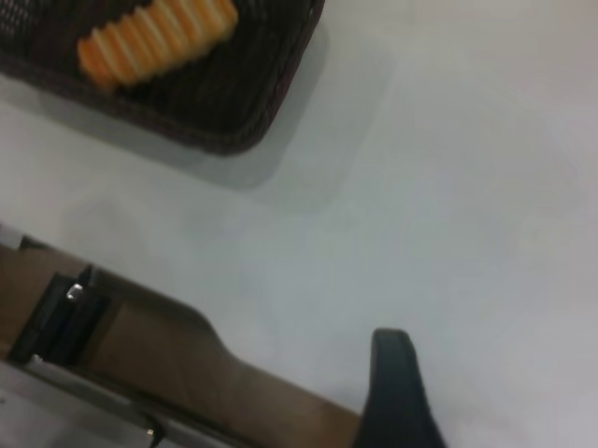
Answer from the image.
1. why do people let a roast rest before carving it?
resting helps the meat hold on to its juices so it stays moist when cut.
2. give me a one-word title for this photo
tabletop
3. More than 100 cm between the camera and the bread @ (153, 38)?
no
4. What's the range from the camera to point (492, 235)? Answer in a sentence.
The image puts point (492, 235) at a depth of 51.2 cm.
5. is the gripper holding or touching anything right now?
it doesn't seem to be holding anything; the dark finger at the bottom just shows over the white surface.
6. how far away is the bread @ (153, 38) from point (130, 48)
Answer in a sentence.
From point (130, 48) to the bread @ (153, 38) it is 2.2 cm.
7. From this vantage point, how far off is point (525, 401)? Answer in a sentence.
The camera depth at point (525, 401) is 47.7 cm.
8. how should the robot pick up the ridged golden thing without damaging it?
grip it gently across its narrow sides, since it may be soft, and lift it straight up.
